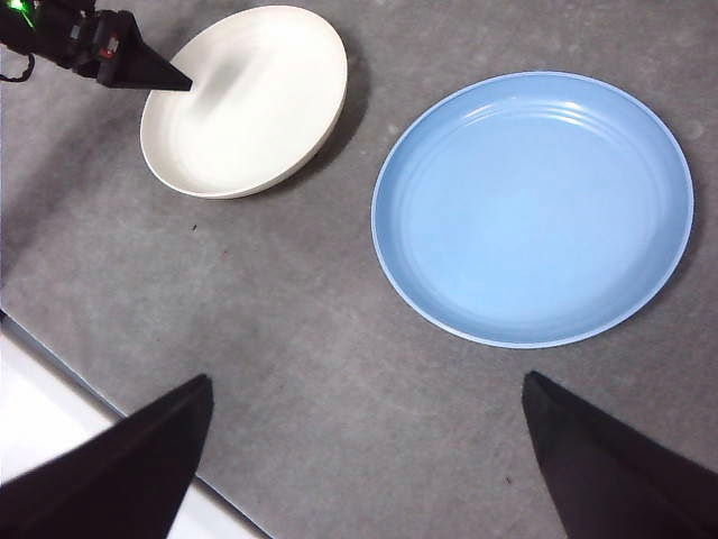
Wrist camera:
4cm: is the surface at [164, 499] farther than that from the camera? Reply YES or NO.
YES
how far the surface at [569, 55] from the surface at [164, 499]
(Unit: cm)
40.8
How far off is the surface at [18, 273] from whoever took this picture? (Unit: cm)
47.7
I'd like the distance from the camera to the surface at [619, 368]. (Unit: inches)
11.9
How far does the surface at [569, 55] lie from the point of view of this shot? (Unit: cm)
39.1
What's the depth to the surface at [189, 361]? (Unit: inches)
15.3
